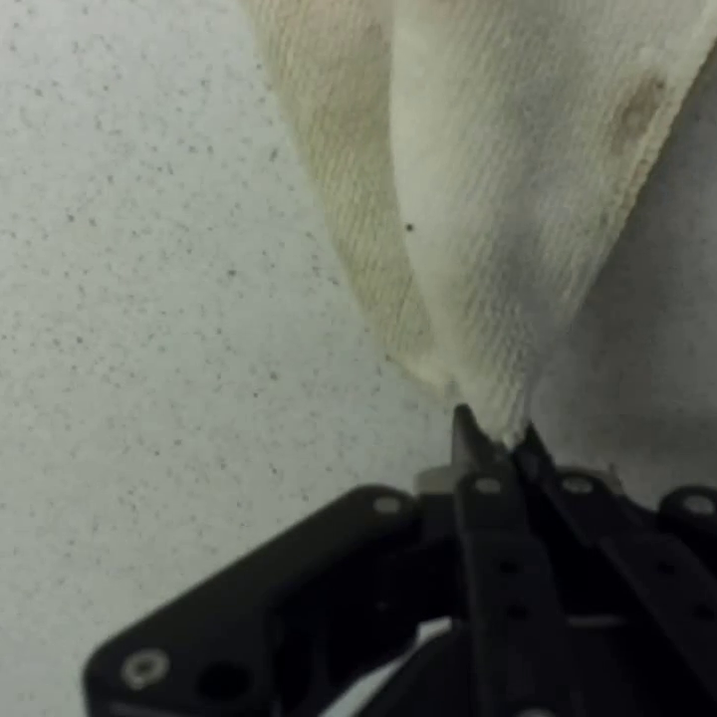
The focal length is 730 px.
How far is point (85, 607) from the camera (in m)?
0.281
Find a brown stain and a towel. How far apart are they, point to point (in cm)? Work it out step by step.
Brown stain: at (638, 108), depth ≈ 15.6 cm
Towel: at (479, 111), depth ≈ 15.1 cm
Offset across the image ≈ 3.5 cm
Depth offset = 15.6 - 15.1 = 0.5 cm
Straight-line distance = sqrt(offset across the image^2 + depth offset^2) = sqrt(3.5^2 + 0.5^2) = 3.5 cm
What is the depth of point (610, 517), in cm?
11.8
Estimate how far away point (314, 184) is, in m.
0.188
